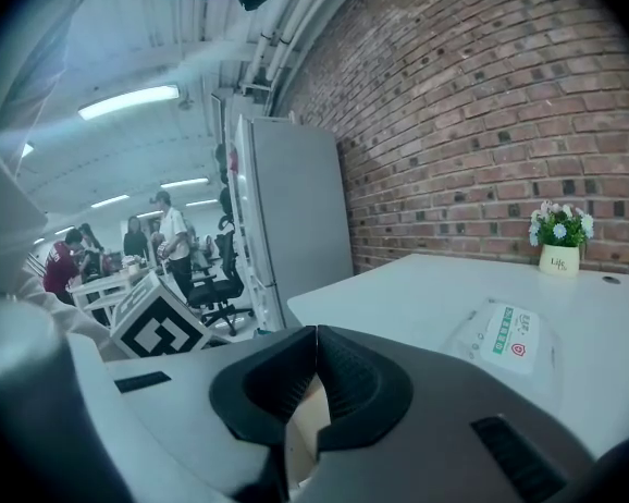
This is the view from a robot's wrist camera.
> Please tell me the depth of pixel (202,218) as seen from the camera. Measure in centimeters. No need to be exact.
405
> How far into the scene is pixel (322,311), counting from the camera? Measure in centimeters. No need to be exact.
36
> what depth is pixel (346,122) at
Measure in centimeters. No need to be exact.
81
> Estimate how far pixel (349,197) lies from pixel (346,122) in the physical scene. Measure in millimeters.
469
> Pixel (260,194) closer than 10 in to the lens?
No
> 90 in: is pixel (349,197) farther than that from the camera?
No
